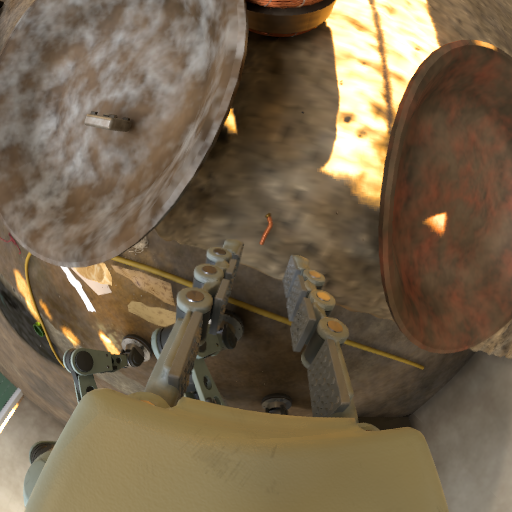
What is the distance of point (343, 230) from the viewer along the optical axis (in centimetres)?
24.6

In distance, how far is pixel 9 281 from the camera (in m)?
0.529

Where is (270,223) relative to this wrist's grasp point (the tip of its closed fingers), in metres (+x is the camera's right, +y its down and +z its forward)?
(0.010, -0.046, 0.090)

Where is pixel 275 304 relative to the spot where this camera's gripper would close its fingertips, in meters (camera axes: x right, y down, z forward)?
(0.036, 0.089, 0.326)

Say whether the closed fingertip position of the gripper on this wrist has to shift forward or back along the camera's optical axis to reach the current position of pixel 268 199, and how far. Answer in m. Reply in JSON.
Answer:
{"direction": "forward", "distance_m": 0.088}

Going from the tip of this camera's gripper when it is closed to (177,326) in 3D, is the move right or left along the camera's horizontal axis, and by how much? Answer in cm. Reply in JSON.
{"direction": "left", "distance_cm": 3.5}

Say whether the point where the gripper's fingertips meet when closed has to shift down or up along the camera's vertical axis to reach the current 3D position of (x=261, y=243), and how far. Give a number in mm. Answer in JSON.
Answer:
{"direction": "up", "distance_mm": 25}

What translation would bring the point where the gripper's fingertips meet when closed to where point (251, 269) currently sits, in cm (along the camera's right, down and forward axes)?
(-1.3, 1.4, 29.6)

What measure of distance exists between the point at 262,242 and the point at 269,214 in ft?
0.105

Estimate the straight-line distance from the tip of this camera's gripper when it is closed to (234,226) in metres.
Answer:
0.116

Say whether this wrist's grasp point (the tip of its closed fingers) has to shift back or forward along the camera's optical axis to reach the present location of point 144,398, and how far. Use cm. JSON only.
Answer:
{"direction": "back", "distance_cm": 10.3}

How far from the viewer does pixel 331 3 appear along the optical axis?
104mm

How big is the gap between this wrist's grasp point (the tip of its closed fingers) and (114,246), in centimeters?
12.3

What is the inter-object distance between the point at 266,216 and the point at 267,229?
0.59 inches

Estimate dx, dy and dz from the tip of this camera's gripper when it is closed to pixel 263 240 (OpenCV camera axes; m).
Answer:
(0.003, -0.029, 0.098)

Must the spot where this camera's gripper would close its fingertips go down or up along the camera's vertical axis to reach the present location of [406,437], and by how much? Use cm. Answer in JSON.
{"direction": "down", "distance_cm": 3.1}

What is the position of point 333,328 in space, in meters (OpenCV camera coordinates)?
(0.033, 0.031, 0.093)

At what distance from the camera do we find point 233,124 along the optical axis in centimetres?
20.7

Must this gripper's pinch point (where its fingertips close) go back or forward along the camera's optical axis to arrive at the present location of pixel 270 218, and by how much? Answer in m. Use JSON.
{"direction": "forward", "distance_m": 0.087}
